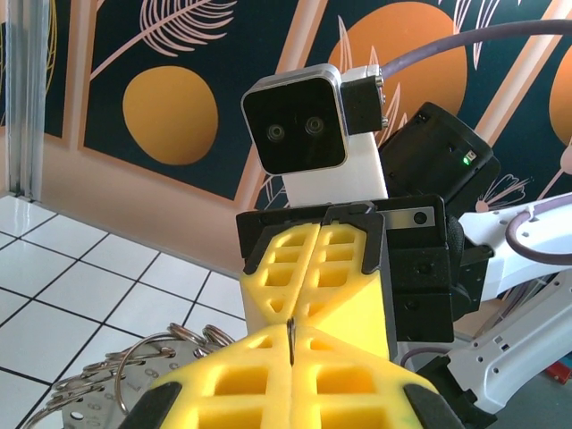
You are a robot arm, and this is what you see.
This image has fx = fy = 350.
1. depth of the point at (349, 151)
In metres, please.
Roughly 0.17 m.
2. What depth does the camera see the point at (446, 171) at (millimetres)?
Roughly 216 mm.
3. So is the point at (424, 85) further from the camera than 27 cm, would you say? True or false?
True.
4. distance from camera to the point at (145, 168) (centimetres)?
Roughly 69 cm.
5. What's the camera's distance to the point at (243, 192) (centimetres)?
Roughly 69 cm.
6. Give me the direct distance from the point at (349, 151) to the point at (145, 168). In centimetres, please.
Roughly 60 cm.
